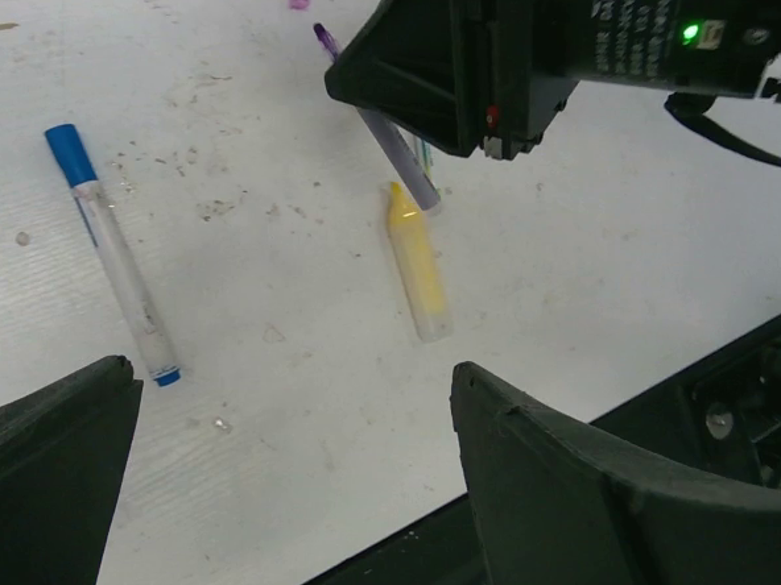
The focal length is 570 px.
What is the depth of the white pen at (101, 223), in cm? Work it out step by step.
Physical size ≈ 14.3 cm
Edges: (59, 126), (170, 382)
Apparent size = √((170 − 59)² + (382 − 126)²) = 279 px
Distance = focal length × physical size / apparent size = 570 × 14.3 / 279 = 29.2 cm
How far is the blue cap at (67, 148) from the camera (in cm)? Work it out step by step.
Physical size ≈ 3.1 cm
Edges: (57, 125), (82, 183)
Apparent size = √((82 − 57)² + (183 − 125)²) = 63 px
Distance = focal length × physical size / apparent size = 570 × 3.1 / 63 = 28.0 cm
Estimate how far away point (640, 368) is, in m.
0.440
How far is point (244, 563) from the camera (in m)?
0.327
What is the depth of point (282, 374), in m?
0.338
